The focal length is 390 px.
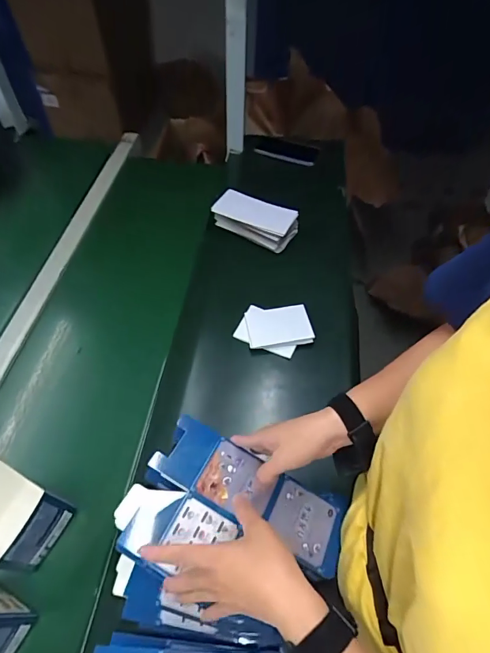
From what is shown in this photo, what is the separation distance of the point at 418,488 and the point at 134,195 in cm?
88.9

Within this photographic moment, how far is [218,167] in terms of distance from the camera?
97.2 centimetres

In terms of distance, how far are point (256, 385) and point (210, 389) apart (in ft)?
0.251

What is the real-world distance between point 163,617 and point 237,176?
0.910m

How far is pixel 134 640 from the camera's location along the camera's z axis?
0.416 m

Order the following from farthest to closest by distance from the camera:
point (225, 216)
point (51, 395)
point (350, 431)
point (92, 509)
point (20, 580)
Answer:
1. point (225, 216)
2. point (51, 395)
3. point (92, 509)
4. point (20, 580)
5. point (350, 431)

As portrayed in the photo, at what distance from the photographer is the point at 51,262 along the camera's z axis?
0.903 meters

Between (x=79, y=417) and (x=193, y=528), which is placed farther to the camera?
(x=79, y=417)

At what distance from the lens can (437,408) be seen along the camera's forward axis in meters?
0.238

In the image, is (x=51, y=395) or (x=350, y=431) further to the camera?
(x=51, y=395)

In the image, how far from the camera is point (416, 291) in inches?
53.22

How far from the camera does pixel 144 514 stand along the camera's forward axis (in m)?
0.431

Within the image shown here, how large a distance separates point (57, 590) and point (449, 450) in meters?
0.495

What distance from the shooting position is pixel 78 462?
1.888 feet

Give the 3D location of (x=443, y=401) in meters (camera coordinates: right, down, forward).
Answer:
(0.119, 0.045, 0.237)

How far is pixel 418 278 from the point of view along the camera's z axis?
1.348 metres

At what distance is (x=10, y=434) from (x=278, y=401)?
39.4 centimetres

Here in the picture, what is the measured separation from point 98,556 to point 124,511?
0.149 meters

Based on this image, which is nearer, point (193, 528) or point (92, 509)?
point (193, 528)

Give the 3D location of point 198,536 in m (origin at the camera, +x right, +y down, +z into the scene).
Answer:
(-0.049, 0.223, 0.417)

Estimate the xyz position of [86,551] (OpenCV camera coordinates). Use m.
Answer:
(-0.208, 0.296, 0.515)

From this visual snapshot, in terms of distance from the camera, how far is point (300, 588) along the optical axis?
31.1cm

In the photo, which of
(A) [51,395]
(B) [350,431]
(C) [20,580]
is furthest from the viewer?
(A) [51,395]
